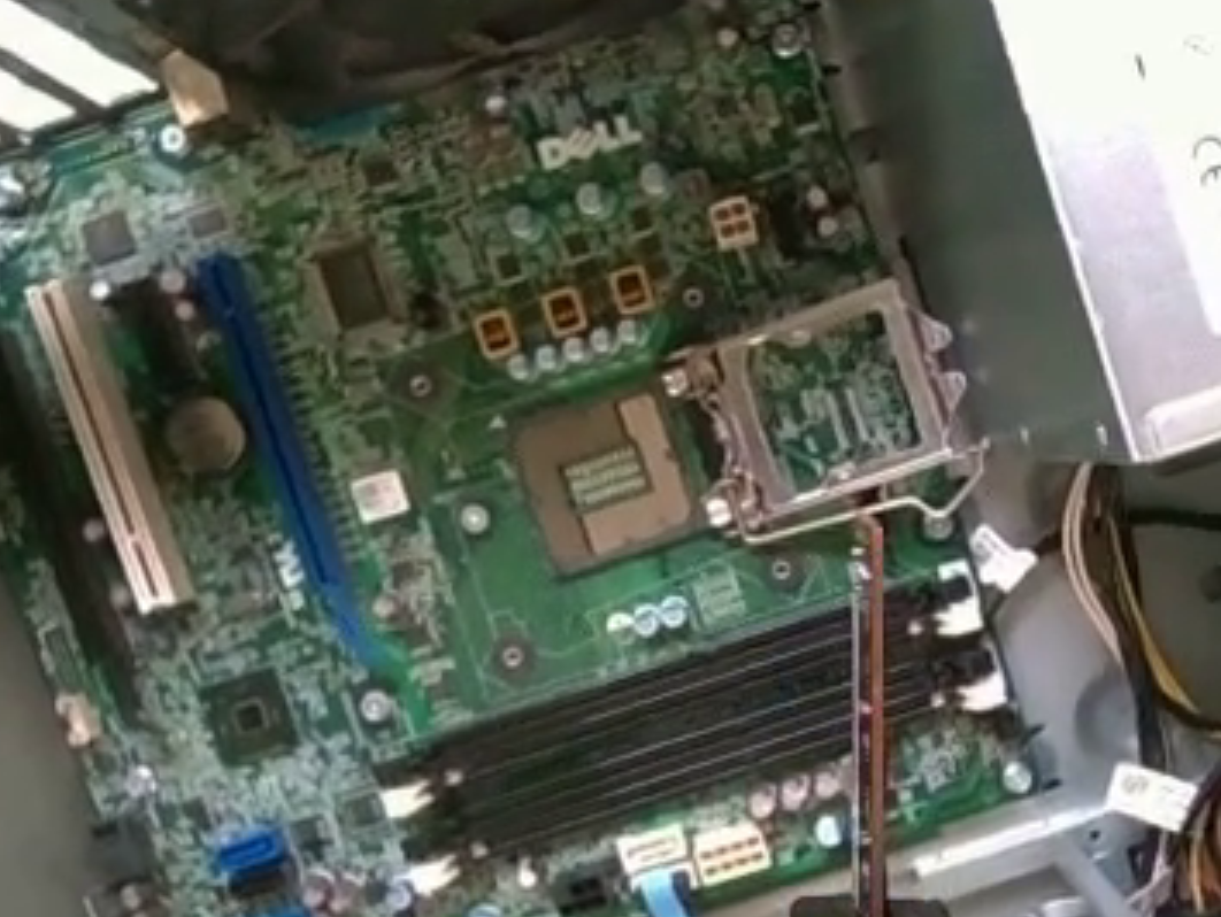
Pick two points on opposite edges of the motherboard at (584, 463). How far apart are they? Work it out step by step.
Physical span ~ 25.0 cm
Edges: (35, 634), (944, 352)
Span in the image = sqrt((944 - 35)**2 + (634 - 352)**2) = 952 px
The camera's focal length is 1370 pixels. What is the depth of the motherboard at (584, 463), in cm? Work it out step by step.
Depth = focal length * physical span / span in the image = 1370 * 25.0 / 952 = 36.0 cm
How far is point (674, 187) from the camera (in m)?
0.349
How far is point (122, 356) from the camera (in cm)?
35.1
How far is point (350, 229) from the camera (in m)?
0.353
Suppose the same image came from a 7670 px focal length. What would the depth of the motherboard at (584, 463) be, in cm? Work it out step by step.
Depth = focal length * physical span / span in the image = 7670 * 25.0 / 952 = 201.4 cm
